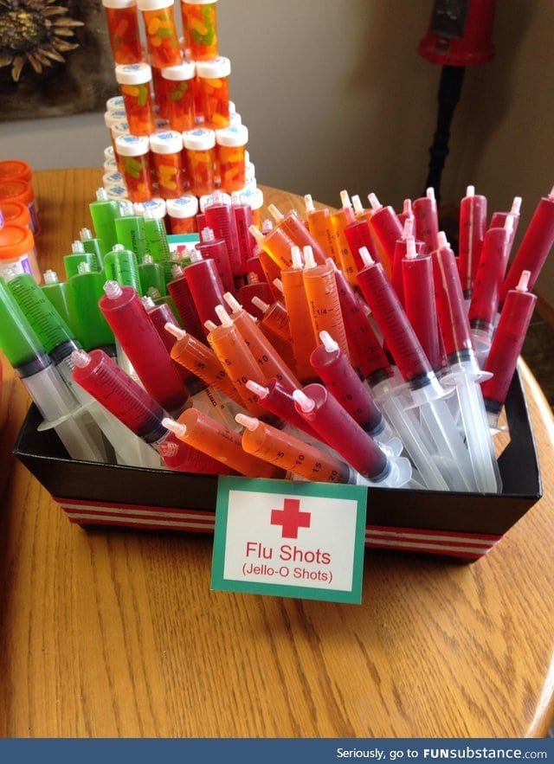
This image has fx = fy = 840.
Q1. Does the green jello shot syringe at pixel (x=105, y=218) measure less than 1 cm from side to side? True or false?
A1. false

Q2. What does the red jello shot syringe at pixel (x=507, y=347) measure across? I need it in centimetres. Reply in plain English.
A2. roughly 2.0 cm

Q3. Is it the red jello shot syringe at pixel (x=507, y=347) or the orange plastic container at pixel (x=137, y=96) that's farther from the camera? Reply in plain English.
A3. My answer is the orange plastic container.

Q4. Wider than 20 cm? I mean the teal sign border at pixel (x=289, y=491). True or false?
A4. false

